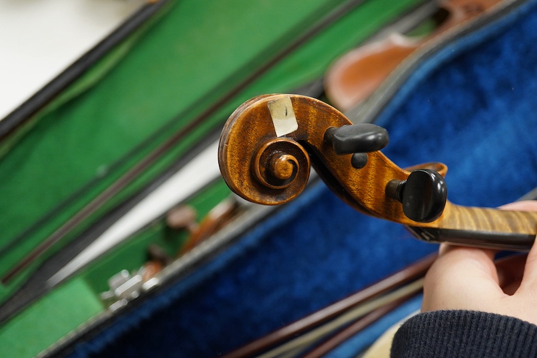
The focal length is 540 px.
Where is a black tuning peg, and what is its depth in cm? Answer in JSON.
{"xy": [356, 138], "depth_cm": 24.6}
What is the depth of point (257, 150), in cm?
25.6
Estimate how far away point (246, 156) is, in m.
0.255
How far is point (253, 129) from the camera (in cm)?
25.4
